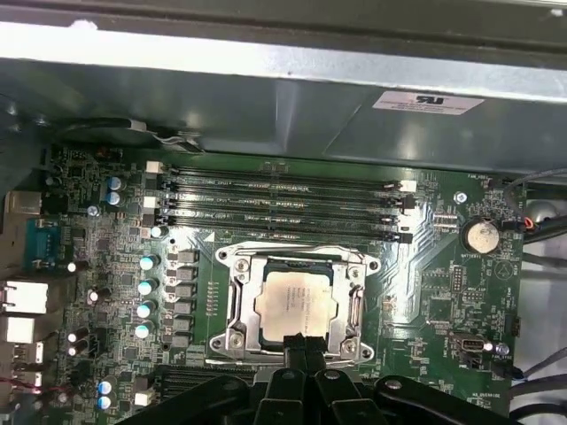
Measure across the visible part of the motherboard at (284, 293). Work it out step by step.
Physical size: about 28.4 cm
Edges: (76, 285), (516, 302)
Size in pixels = sqrt((516 - 76)^2 + (302 - 285)^2) = 440 px
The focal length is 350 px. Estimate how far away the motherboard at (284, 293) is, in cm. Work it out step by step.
Distance = focal length * physical size / size in pixels = 350 * 28.4 / 440 = 22.6 cm
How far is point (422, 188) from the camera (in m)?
0.225
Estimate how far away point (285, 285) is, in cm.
21.5
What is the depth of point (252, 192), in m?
0.221
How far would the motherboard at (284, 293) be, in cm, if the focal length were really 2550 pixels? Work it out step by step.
Distance = focal length * physical size / size in pixels = 2550 * 28.4 / 440 = 164.6 cm
